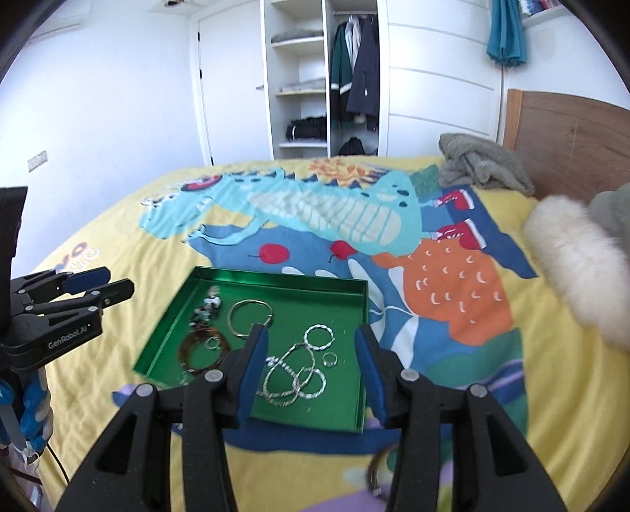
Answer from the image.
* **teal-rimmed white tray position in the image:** not visible
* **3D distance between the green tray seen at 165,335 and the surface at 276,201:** 46 cm
